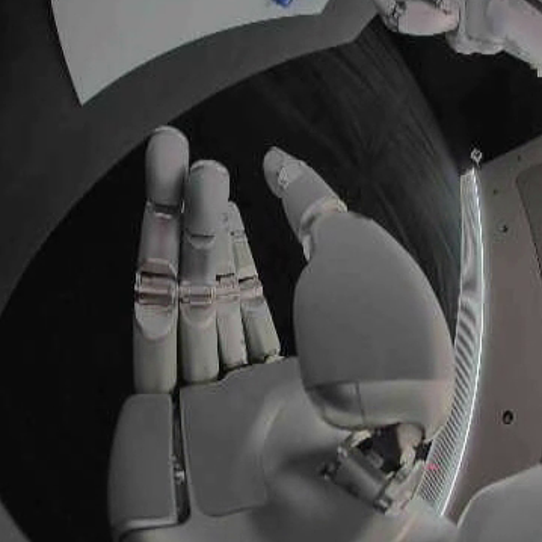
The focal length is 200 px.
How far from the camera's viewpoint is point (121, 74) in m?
0.119

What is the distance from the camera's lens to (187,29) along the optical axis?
13.3 cm

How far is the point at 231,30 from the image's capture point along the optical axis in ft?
0.582

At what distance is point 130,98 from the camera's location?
6.05 inches

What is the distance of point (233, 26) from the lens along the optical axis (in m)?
0.171

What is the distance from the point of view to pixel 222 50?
0.201 metres
